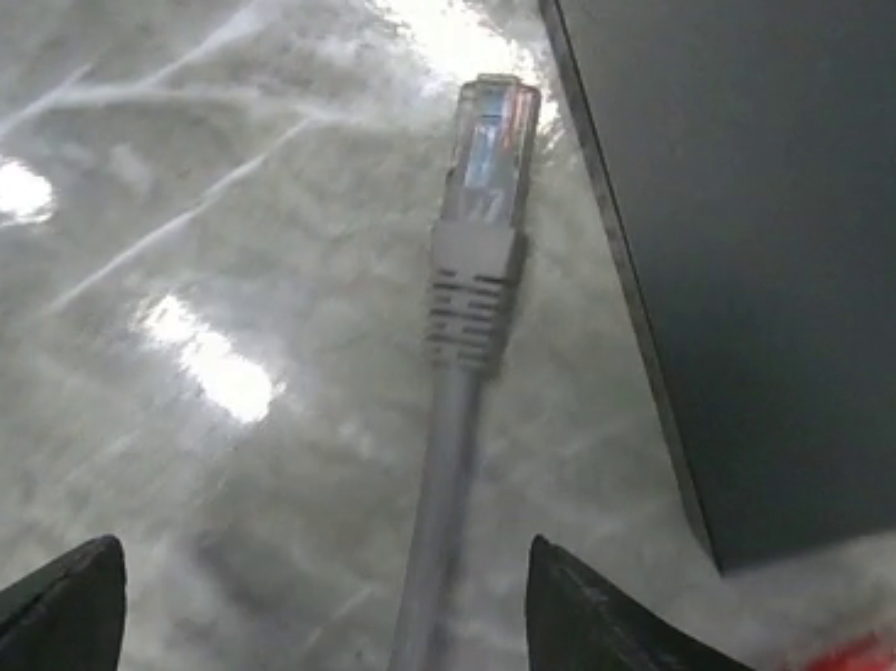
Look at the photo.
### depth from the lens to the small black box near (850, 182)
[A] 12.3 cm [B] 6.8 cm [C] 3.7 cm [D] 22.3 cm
A

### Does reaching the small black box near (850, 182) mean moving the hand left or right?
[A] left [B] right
B

